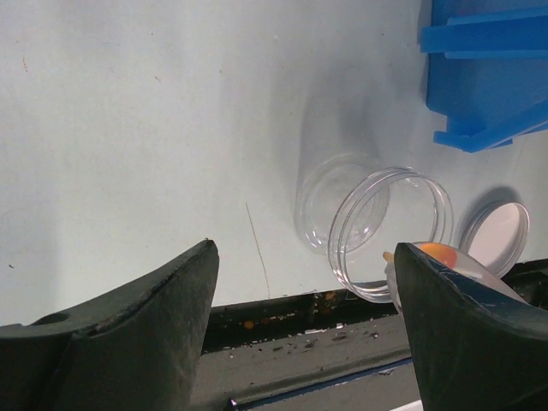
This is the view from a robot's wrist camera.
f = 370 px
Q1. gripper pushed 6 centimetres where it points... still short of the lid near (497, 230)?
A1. Yes

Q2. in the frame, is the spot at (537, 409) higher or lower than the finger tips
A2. Lower

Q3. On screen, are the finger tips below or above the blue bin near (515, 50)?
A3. Below

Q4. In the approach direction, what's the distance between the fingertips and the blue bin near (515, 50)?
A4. 9.6 centimetres

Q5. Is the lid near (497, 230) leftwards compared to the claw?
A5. No

